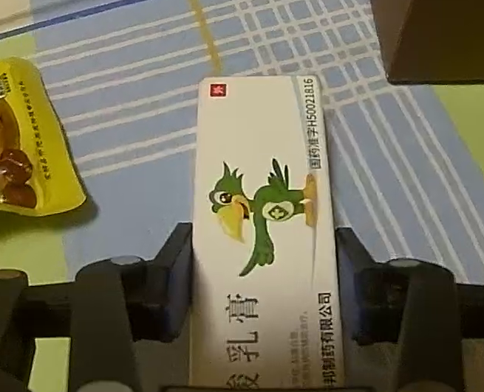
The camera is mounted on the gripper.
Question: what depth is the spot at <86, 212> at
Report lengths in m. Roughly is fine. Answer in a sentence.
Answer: The spot at <86, 212> lies at roughly 0.18 m from the camera.

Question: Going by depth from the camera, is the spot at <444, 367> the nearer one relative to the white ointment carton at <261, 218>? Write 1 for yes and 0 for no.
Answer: 1

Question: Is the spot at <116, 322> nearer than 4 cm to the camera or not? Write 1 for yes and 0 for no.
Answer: 0

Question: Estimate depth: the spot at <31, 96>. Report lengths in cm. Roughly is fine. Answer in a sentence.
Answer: From the viewpoint of this photo, the spot at <31, 96> is 19 cm away.

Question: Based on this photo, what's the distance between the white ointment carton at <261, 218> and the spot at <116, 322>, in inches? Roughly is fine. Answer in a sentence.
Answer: The Euclidean distance from the white ointment carton at <261, 218> to the spot at <116, 322> measures 3 in.

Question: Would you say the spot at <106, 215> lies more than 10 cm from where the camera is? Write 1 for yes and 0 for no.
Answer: 1

